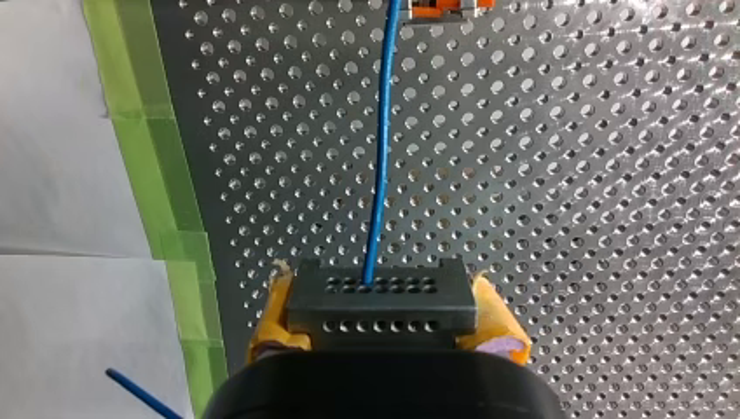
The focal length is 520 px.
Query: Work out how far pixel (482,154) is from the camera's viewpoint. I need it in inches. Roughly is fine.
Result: The depth of pixel (482,154) is 15 in.
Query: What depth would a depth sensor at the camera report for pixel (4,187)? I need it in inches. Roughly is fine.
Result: Relative to the camera, pixel (4,187) sits at a depth of 17 in.
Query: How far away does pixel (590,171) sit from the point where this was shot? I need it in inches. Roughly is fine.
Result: In camera coordinates, pixel (590,171) has a depth of 15 in.
